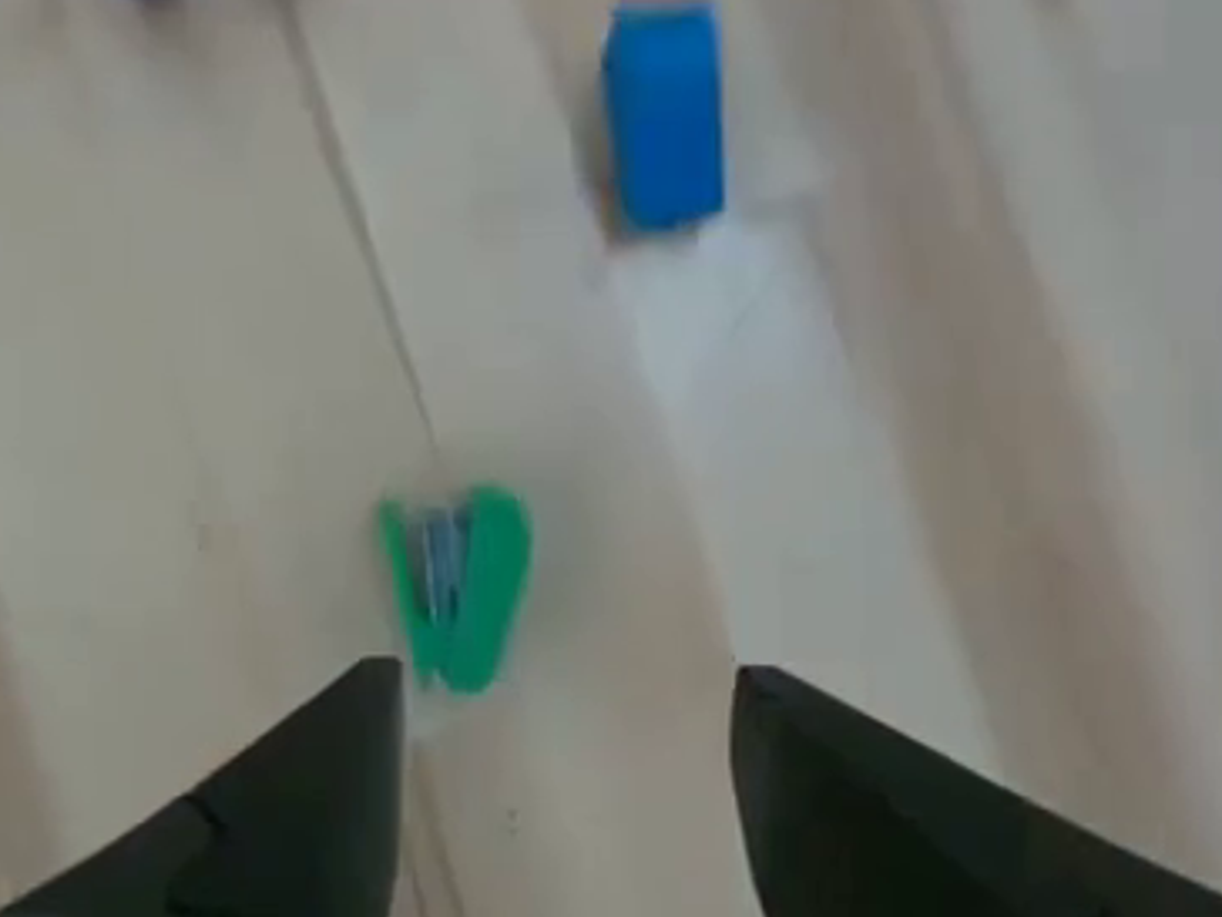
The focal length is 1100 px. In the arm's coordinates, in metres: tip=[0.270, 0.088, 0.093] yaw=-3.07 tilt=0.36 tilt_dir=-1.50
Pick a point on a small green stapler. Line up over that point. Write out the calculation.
Small green stapler: at (458, 592)
Spot straight below the gripper: (527, 615)
Offset right in the image: about -0.013 m
Offset up in the image: about 0.004 m
Image right, in the arm's axes = (cos(yaw), sin(yaw)) = (cos(-3.07), sin(-3.07)) = (-0.997, -0.072)
Image up, in the arm's axes = (-sin(yaw), cos(yaw)) = (0.072, -0.997)
Move = offset right * image right + offset up * image up = -0.013 * (-0.997, -0.072) + 0.004 * (0.072, -0.997) = (0.013, -0.003) m
Goal = tip + move = (0.270, 0.088) + (0.013, -0.003) = (0.283, 0.085) m
Distance to move = sqrt(0.013^2 + (-0.003)^2) = 0.013 m
Already lined up (within 0.02 m)? 0.013 < 0.02, so yes
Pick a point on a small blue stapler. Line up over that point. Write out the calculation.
Small blue stapler: at (663, 112)
Spot straight below the gripper: (527, 615)
Offset right in the image: about 0.024 m
Offset up in the image: about 0.091 m
Image right, in the arm's axes = (cos(yaw), sin(yaw)) = (cos(-3.07), sin(-3.07)) = (-0.997, -0.072)
Image up, in the arm's axes = (-sin(yaw), cos(yaw)) = (0.072, -0.997)
Move = offset right * image right + offset up * image up = 0.024 * (-0.997, -0.072) + 0.091 * (0.072, -0.997) = (-0.017, -0.092) m
Goal = tip + move = (0.270, 0.088) + (-0.017, -0.092) = (0.253, -0.004) m
Distance to move = sqrt((-0.017)^2 + (-0.092)^2) = 0.094 m
Already lined up (within 0.02 m)? 0.094 >= 0.02, so no
